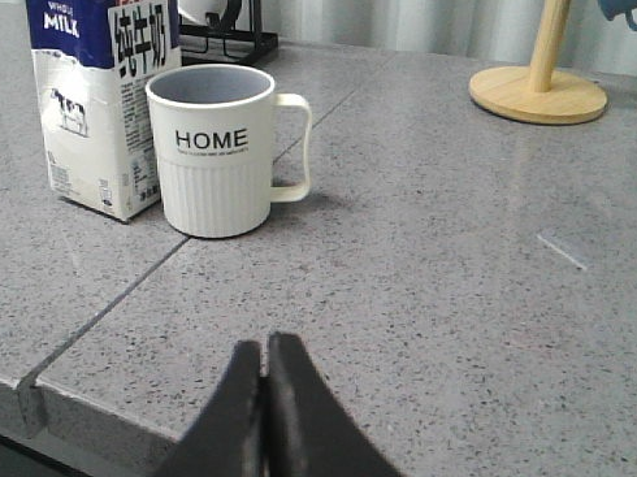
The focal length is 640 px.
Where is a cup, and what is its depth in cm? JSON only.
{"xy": [211, 111], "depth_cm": 37.6}
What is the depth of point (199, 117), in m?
0.38
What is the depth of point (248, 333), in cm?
34.7
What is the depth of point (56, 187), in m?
0.47
